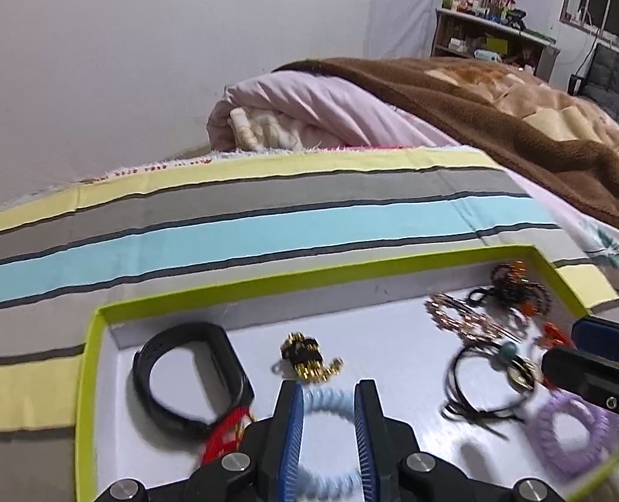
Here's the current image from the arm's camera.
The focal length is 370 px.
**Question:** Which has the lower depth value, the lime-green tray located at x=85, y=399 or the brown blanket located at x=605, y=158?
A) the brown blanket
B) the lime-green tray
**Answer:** B

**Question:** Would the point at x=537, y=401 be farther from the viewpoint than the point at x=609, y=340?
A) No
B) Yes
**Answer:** B

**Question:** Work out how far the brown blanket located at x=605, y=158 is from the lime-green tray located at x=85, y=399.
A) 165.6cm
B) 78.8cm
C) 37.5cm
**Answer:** B

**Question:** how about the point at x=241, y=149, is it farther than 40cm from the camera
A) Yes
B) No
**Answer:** A

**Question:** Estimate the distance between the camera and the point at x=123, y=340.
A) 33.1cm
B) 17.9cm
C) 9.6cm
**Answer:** B

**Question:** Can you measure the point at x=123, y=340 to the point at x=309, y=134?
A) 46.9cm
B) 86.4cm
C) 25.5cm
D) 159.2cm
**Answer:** A

